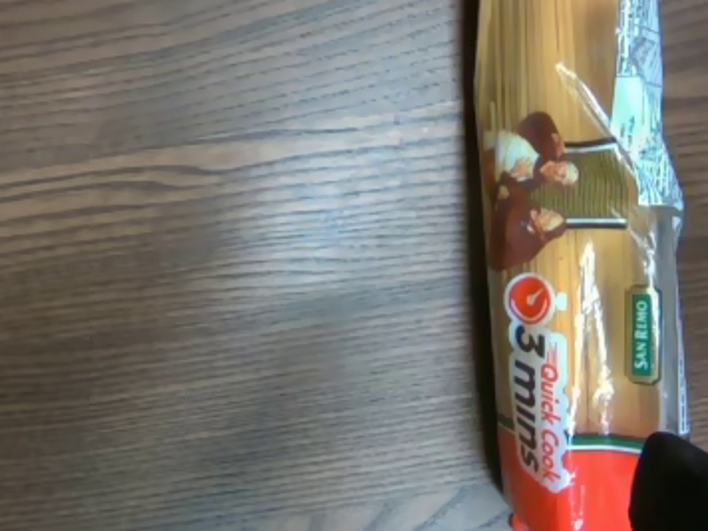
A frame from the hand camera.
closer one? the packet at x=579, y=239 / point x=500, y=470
I'd say the packet at x=579, y=239.
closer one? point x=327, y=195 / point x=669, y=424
I'd say point x=669, y=424.
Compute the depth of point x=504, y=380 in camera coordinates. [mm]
Maybe 260 millimetres.
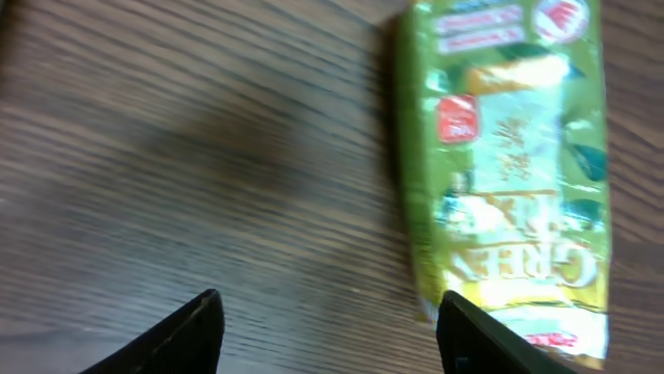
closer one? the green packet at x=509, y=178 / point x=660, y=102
I'd say the green packet at x=509, y=178.
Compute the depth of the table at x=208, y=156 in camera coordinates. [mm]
Maybe 134 millimetres.
